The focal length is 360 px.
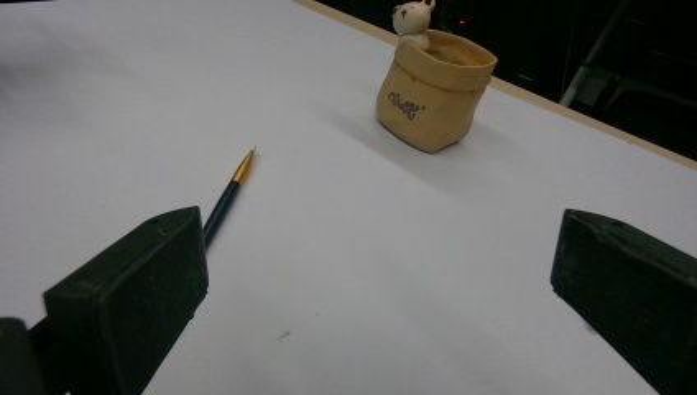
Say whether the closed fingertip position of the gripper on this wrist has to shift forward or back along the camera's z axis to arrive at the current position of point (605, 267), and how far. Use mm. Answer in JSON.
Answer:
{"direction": "back", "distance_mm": 38}

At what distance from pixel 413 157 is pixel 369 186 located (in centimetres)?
5.8

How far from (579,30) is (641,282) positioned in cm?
196.2

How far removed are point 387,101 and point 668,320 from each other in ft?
0.87

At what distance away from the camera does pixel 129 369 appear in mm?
59

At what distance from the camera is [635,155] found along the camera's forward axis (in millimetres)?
349

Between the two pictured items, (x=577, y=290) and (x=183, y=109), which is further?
(x=183, y=109)

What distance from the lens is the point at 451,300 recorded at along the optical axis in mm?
197

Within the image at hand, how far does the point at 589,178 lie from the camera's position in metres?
0.31

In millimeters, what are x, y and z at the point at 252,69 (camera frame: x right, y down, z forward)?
(-102, -135, 379)

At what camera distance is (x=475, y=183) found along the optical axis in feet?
0.92

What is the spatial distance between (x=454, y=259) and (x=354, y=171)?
0.320 ft

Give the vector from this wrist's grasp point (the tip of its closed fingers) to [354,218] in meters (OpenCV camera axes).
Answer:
(-0.005, 0.007, 0.122)

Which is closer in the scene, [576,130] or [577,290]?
[577,290]

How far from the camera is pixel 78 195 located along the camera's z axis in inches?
8.49

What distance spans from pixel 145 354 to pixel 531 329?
190mm

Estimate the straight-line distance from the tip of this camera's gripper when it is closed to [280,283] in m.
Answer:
0.10

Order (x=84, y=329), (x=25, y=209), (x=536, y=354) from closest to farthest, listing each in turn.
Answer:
(x=84, y=329) → (x=536, y=354) → (x=25, y=209)

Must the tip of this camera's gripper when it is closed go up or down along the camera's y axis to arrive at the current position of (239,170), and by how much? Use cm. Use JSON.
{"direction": "up", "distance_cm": 2.5}

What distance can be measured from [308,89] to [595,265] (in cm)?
32.5

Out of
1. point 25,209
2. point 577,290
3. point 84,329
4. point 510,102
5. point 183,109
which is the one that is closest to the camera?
point 84,329

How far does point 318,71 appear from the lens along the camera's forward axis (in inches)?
15.74

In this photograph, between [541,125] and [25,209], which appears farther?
[541,125]

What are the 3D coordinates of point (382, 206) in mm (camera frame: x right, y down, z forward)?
(24, 7, 246)

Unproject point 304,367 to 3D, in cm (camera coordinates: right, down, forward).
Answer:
(-1.9, 7.6, 15.9)

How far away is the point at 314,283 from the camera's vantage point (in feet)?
0.63

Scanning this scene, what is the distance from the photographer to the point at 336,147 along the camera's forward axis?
29.2 centimetres
